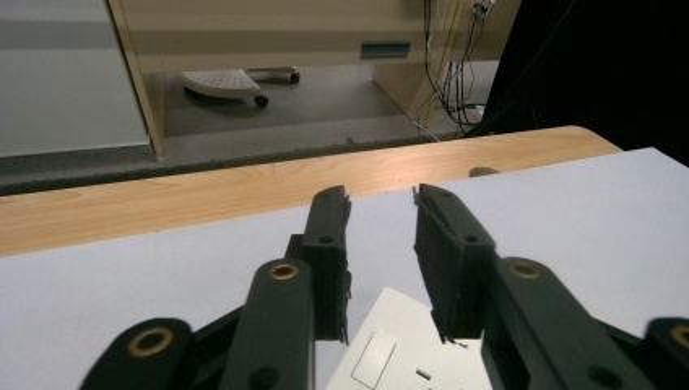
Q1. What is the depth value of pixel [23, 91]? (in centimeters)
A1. 107.6 centimetres or so.

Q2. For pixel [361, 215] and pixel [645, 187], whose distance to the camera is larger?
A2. Pixel [645, 187] is farther.

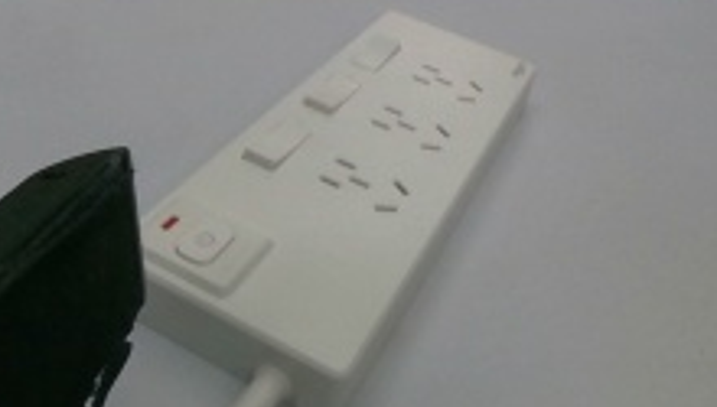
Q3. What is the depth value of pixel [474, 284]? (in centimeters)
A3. 27.2 centimetres or so.

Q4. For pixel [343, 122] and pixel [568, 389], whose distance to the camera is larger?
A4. Pixel [343, 122] is farther.

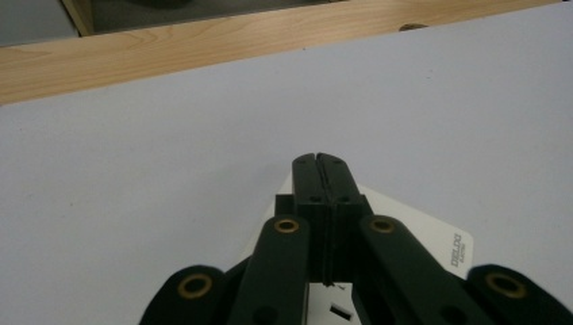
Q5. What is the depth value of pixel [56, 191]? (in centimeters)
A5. 14.7 centimetres or so.

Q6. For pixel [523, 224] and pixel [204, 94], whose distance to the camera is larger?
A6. Pixel [204, 94] is farther.

